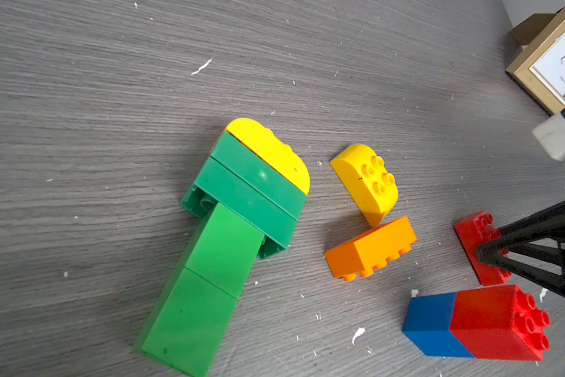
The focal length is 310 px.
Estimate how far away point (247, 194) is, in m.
0.173
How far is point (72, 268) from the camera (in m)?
0.154
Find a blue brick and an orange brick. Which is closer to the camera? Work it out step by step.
Blue brick: at (428, 321), depth ≈ 23.3 cm
Orange brick: at (363, 255), depth ≈ 20.3 cm
Depths: 20.3 < 23.3
Closer: orange brick
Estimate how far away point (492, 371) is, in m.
0.283
